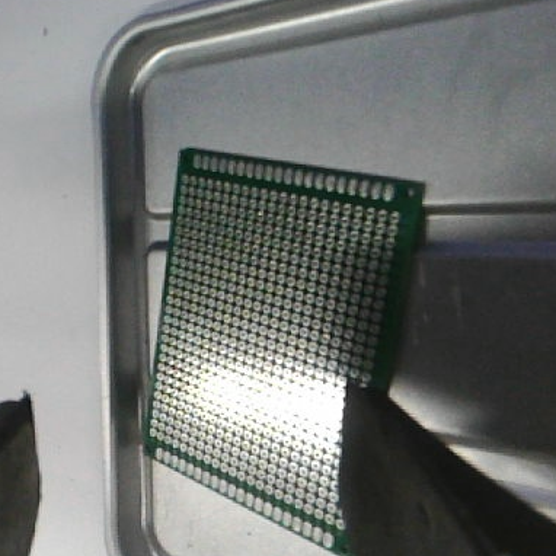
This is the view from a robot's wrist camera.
Say the move that gets the fingers lined up with the tray at (470, 64). (Unit: centimetres) Answer in a sentence.
Adjust 5.1 centimetres to the right and 5.7 centimetres up.
How far in front of the end effector tip, along its axis, is the tray at (470, 64), in centimetres? Tell me briefly.
Looks like 3.8 centimetres.
